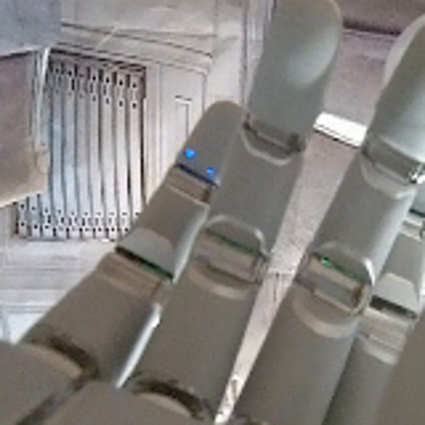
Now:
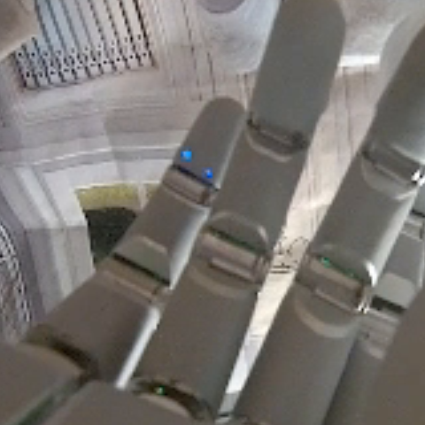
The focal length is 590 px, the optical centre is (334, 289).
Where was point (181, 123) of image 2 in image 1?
hidden
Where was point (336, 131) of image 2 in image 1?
hidden
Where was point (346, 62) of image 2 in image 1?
hidden
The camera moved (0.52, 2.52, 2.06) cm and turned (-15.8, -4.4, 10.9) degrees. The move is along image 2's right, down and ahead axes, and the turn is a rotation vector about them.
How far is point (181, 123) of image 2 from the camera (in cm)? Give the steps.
Match in image 1: hidden, so can't triangulate
Depth by eye ≈ 66.0 cm
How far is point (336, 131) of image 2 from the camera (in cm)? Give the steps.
Match in image 1: hidden, so can't triangulate
Depth by eye ≈ 68.0 cm
